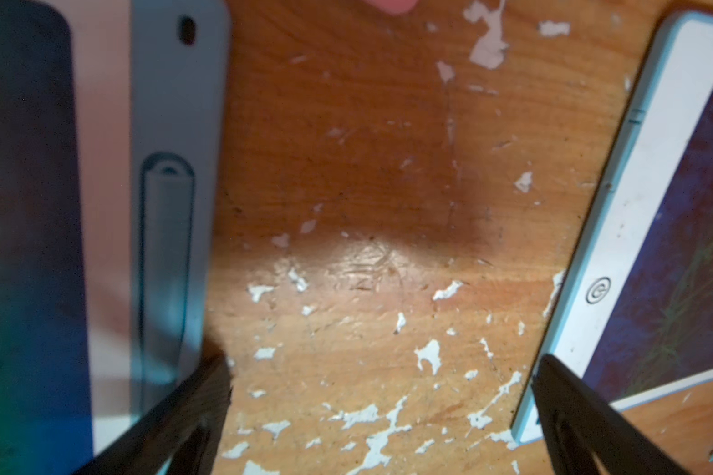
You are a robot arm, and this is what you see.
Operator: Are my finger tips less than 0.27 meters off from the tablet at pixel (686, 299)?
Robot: yes
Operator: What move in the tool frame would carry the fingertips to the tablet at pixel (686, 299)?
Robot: right 0.161 meters; down 0.027 meters; forward 0.058 meters
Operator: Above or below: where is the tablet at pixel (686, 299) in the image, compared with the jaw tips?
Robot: above
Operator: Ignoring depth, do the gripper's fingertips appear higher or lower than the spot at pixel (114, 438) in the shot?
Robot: higher
